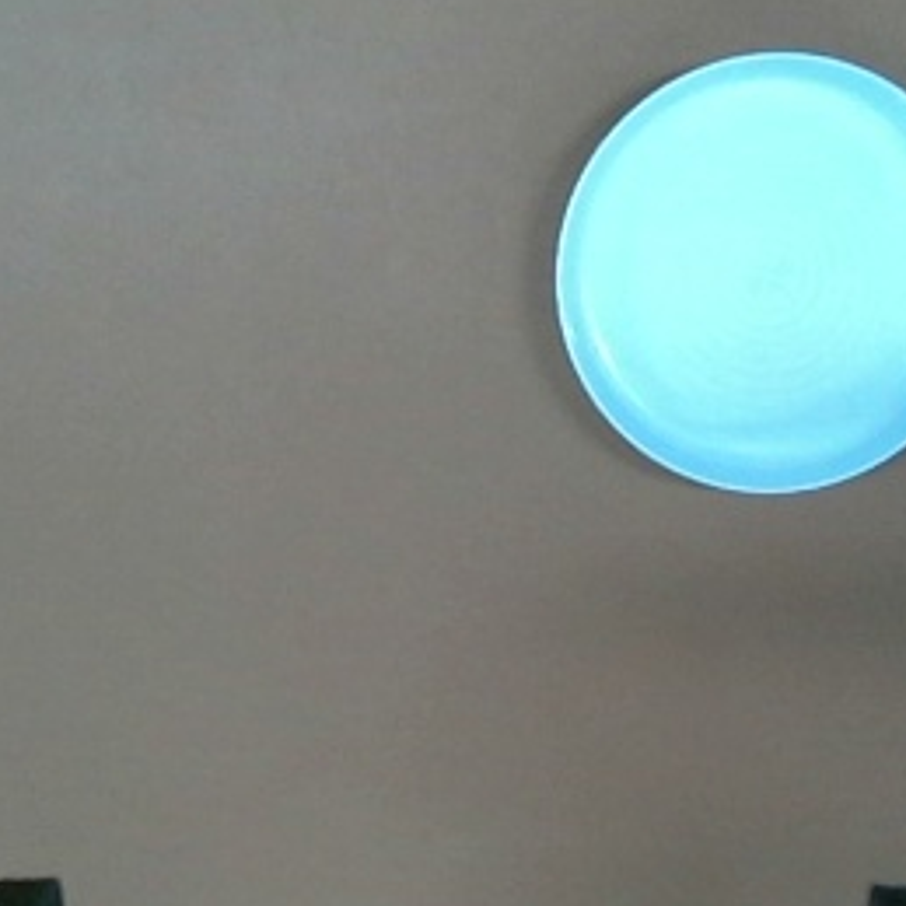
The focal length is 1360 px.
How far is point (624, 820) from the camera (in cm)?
63.2
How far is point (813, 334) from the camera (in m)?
0.587
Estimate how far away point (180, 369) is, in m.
0.592
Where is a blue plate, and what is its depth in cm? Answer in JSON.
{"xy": [774, 267], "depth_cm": 58.4}
